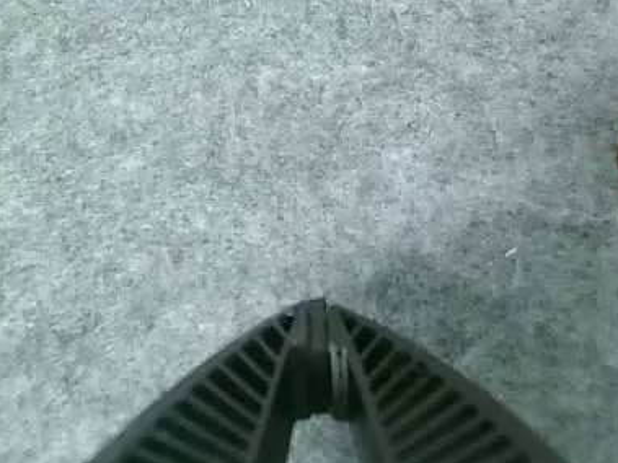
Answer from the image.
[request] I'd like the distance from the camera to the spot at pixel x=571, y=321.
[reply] Relative to the camera, the spot at pixel x=571, y=321 sits at a depth of 15.6 centimeters.
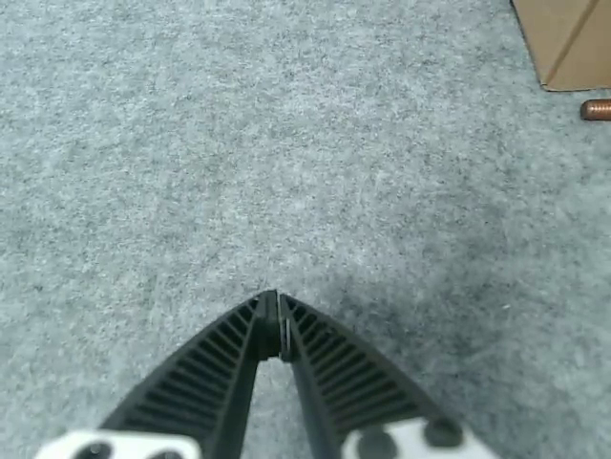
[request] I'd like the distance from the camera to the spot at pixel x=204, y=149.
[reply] Relative to the camera, the spot at pixel x=204, y=149 sits at a depth of 20.9 centimeters.
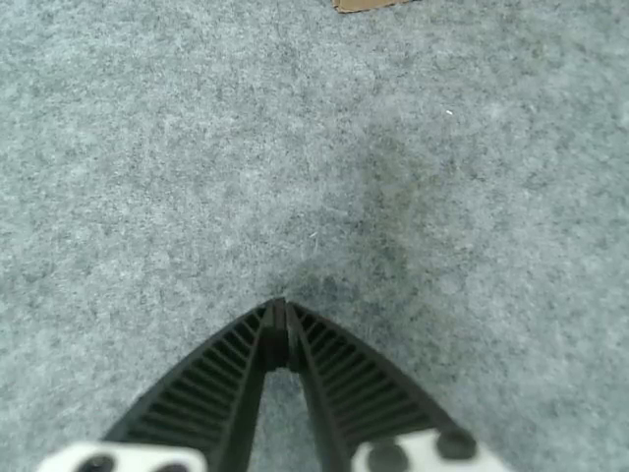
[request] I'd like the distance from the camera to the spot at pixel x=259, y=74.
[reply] Relative to the camera, the spot at pixel x=259, y=74 sits at a depth of 19.1 centimeters.
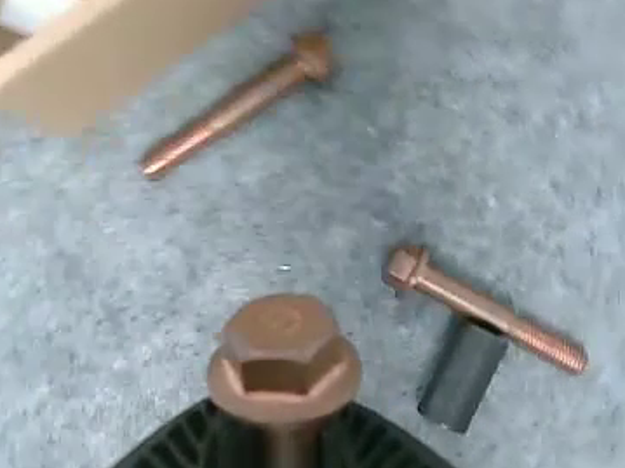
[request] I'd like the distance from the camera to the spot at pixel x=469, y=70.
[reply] Relative to the camera, the spot at pixel x=469, y=70 sits at a depth of 27.2 centimeters.
